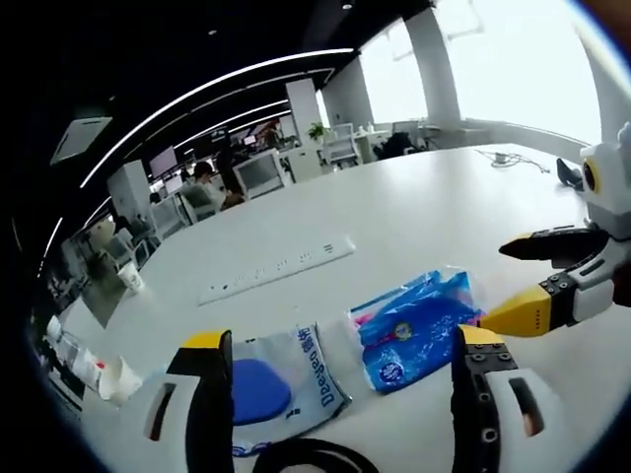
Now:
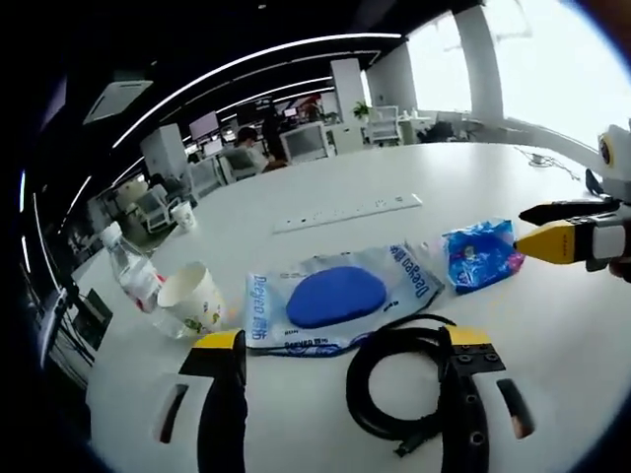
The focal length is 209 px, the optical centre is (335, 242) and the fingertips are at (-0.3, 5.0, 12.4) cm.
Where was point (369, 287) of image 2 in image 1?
[270, 387]
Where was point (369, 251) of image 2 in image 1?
[274, 338]
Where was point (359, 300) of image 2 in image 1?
[258, 403]
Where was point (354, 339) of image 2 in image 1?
[254, 446]
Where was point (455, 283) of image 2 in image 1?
[376, 383]
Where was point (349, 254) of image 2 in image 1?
[254, 341]
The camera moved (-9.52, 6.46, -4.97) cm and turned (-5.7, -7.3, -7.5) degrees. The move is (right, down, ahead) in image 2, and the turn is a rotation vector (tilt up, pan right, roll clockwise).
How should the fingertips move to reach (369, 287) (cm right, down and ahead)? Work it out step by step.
Same point in image 1: (270, 387)
Lens distortion: too large to triangulate
Depth ~ 22.6 cm
Right of the camera = (x - centre x) * depth / focal length = (369 - 335) * 22.6 / 209 = 3.7 cm
Down from the camera = (y - centre y) * depth / focal length = (287 - 242) * 22.6 / 209 = 4.9 cm
From the fingertips = (right, down, depth) - fingertips = (3.7, 4.9, 22.6) - (-0.3, 5.0, 12.4) = (4.0, -0.1, 10.2) cm
Between the fingers? no
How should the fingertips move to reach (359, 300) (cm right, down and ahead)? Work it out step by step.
Same point in image 1: (258, 403)
Lens distortion: too large to triangulate
Depth ~ 21.4 cm
Right of the camera = (x - centre x) * depth / focal length = (359 - 335) * 21.4 / 209 = 2.5 cm
Down from the camera = (y - centre y) * depth / focal length = (300 - 242) * 21.4 / 209 = 5.9 cm
From the fingertips = (right, down, depth) - fingertips = (2.5, 5.9, 21.4) - (-0.3, 5.0, 12.4) = (2.8, 0.9, 9.0) cm
Between the fingers? no
